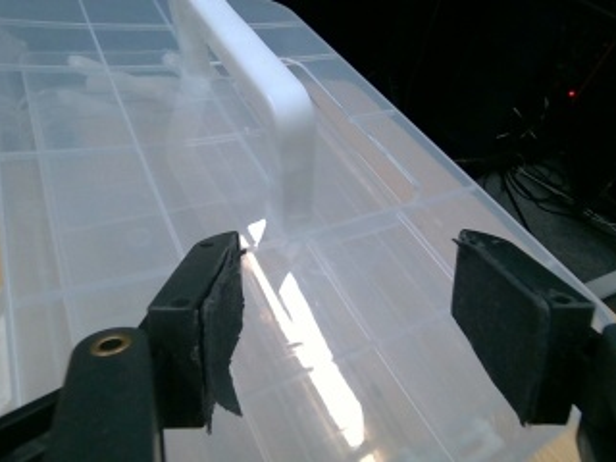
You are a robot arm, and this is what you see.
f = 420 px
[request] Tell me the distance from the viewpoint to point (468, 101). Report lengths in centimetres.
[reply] It's roughly 157.2 centimetres from the lens.
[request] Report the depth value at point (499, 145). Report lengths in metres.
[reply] 1.661 metres.
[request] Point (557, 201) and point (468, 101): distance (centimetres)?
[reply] Somewhere around 59.0 centimetres.
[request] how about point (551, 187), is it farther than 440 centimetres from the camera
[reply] nope
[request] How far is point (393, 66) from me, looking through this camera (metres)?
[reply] I'd say 1.499 metres.
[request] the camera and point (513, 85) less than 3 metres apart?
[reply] yep
